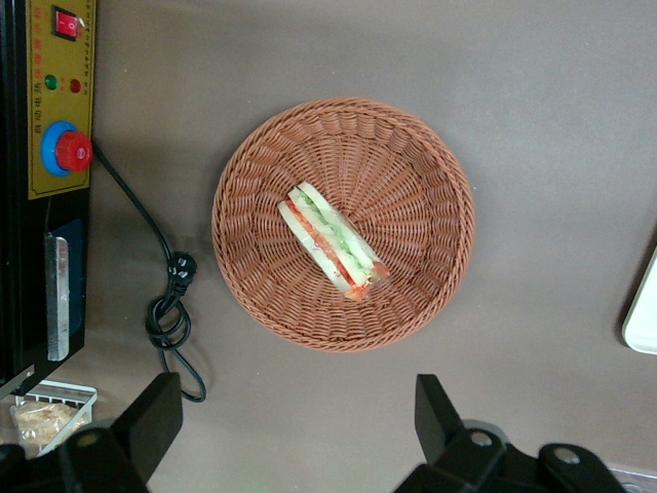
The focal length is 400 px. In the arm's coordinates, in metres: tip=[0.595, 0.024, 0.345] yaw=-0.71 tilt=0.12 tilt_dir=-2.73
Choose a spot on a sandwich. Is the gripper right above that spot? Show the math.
Sandwich: at (341, 252)
Going straight down, the gripper lands at: (330, 235)
Error right in the picture: about 0.012 m
Error up in the picture: about -0.014 m
Picture right, in the arm's axes = (cos(yaw), sin(yaw)) = (cos(-0.71), sin(-0.71)) = (0.758, -0.652)
Picture up, in the arm's axes = (-sin(yaw), cos(yaw)) = (0.652, 0.758)
Move = error right * picture right + error up * picture up = 0.012 * (0.758, -0.652) + (-0.014) * (0.652, 0.758) = (0.000, -0.018) m
New position = tip + move = (0.595, 0.024) + (0.000, -0.018) = (0.595, 0.006) m
Distance to move = sqrt(0.000^2 + (-0.018)^2) = 0.018 m
Lined up (within 0.02 m)? 0.018 < 0.02, so yes
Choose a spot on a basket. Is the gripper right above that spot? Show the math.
Basket: at (377, 163)
Going straight down, the gripper lands at: (330, 235)
Error right in the picture: about 0.051 m
Error up in the picture: about 0.068 m
Picture right, in the arm's axes = (cos(yaw), sin(yaw)) = (cos(-0.71), sin(-0.71)) = (0.758, -0.652)
Picture up, in the arm's axes = (-sin(yaw), cos(yaw)) = (0.652, 0.758)
Move = error right * picture right + error up * picture up = 0.051 * (0.758, -0.652) + 0.068 * (0.652, 0.758) = (0.083, 0.018) m
New position = tip + move = (0.595, 0.024) + (0.083, 0.018) = (0.678, 0.042) m
Distance to move = sqrt(0.083^2 + 0.018^2) = 0.085 m
Lined up (within 0.02 m)? 0.085 >= 0.02, so no
